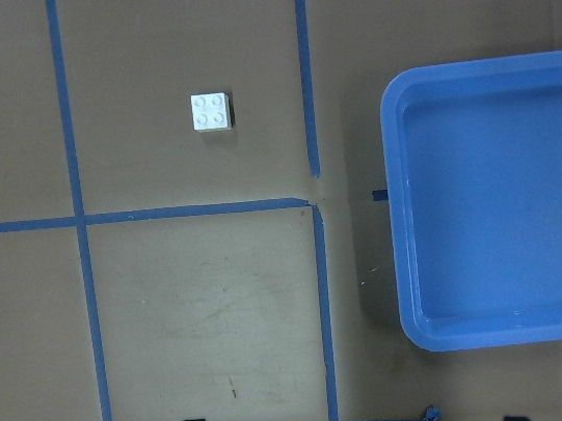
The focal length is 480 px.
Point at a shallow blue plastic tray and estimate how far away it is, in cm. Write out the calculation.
Location: (516, 155)
Endpoints: (512, 57), (540, 341)
Span in pixels = √((540 - 512)² + (341 - 57)²) = 285 px
True span ≈ 26.5 cm
Distance from the camera = focal length · true span / span in pixels = 480 · 26.5 / 285 = 44.6 cm
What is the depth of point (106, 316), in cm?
50.2
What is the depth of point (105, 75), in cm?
47.3
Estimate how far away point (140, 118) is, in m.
0.48
